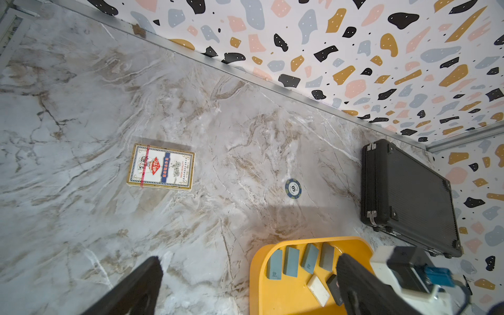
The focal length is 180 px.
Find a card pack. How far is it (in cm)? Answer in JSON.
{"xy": [160, 167], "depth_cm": 26.9}
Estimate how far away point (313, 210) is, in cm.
38.0
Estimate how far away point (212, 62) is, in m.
0.388
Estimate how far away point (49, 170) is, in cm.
23.4
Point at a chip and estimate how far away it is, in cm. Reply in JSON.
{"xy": [293, 188], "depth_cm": 37.2}
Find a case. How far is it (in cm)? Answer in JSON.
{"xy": [409, 196], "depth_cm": 42.4}
